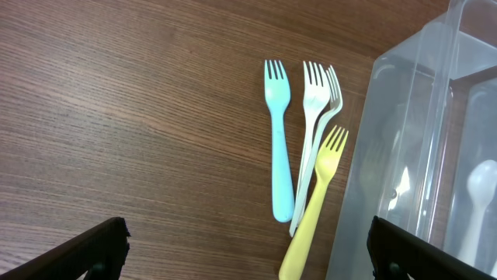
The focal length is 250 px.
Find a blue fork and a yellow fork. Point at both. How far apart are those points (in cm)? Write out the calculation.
Blue fork: pixel (276, 85), depth ~ 24.3 cm
Yellow fork: pixel (331, 147), depth ~ 25.7 cm
Gap in the image plane ~ 8.3 cm
Depth gap = 25.7 - 24.3 = 1.4 cm
Straight-line distance = sqrt(gap in the image plane**2 + depth gap**2) = sqrt(8.3**2 + 1.4**2) = 8.4 cm
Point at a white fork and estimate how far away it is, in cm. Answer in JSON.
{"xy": [335, 92], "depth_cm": 25.1}
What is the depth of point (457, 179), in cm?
29.5
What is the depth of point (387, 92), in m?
0.283
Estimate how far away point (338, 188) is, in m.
0.260
